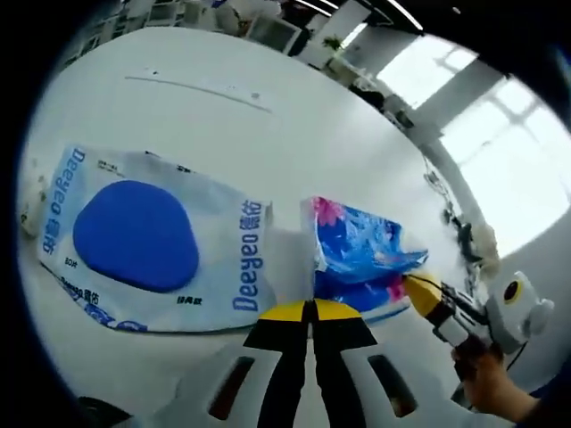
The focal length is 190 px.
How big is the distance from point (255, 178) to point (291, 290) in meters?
0.113

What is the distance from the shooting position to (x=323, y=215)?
0.432 feet

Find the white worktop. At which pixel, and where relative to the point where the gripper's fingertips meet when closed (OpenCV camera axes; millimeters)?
[268,116], offset (-51, -206, 127)

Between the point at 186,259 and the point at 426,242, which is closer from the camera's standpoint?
the point at 186,259

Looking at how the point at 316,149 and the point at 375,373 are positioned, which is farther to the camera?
the point at 316,149

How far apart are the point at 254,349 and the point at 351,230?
107mm

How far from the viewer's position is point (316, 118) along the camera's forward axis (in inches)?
13.14

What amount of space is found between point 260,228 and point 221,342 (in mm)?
91

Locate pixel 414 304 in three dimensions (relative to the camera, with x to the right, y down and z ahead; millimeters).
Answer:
(109, 83, 150)

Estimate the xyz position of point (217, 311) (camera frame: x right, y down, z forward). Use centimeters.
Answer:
(-5.4, 5.7, 9.9)

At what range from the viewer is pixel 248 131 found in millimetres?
212

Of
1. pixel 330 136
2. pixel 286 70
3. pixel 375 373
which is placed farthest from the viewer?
pixel 286 70

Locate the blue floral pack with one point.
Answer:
(361, 258)

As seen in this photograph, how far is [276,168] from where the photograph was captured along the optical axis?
0.207m

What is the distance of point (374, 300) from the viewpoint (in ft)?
0.480

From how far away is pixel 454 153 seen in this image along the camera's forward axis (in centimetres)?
163.0

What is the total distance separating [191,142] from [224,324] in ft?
0.567

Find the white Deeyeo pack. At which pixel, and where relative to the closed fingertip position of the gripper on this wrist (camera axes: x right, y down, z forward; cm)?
(146, 241), offset (-10.2, -3.6, -3.1)

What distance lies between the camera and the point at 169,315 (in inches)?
3.29

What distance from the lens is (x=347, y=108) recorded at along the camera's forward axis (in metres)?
0.499
